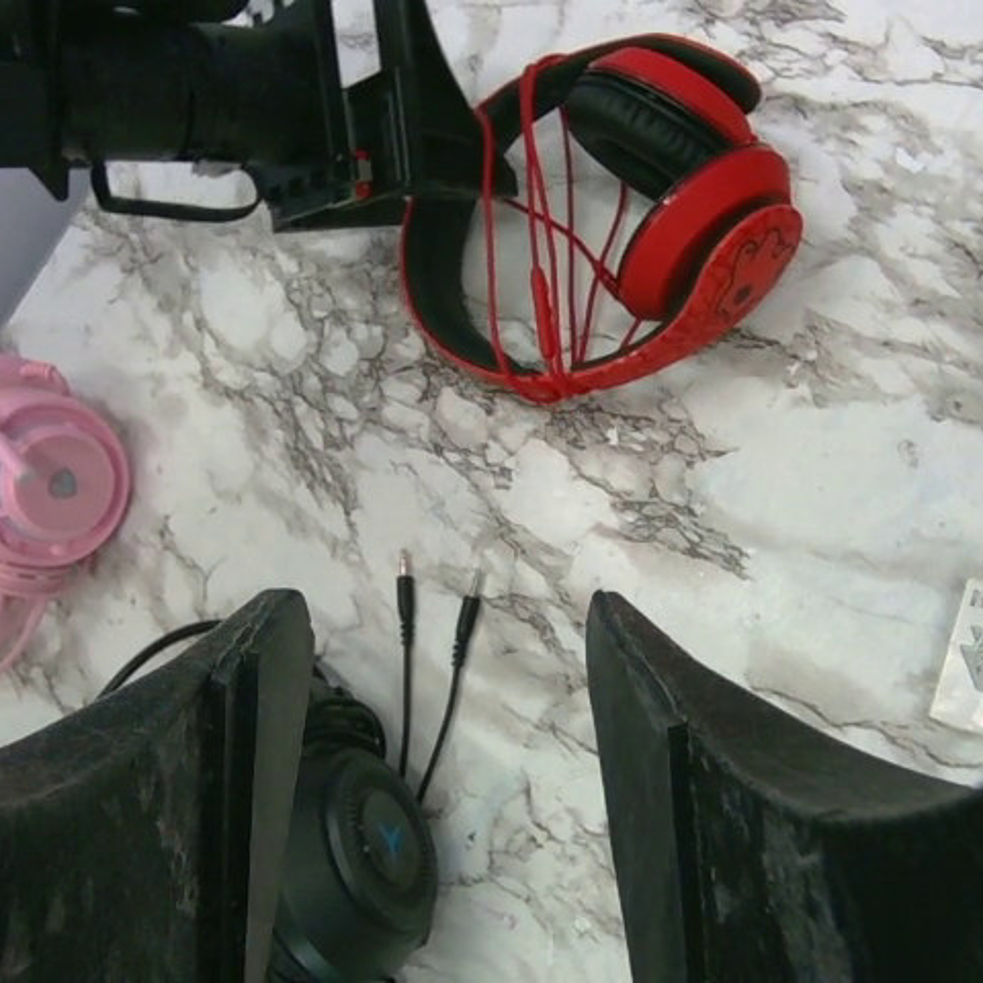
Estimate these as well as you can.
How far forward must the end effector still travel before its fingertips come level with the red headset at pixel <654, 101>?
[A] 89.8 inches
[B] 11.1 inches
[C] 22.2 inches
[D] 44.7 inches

B

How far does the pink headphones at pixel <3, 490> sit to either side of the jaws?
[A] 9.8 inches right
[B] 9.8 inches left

B

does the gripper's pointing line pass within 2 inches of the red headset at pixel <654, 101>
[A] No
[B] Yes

A

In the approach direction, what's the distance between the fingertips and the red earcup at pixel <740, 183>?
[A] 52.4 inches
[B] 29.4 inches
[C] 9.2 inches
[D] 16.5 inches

C

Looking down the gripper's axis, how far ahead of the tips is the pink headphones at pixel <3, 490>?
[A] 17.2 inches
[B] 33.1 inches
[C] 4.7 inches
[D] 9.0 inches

D

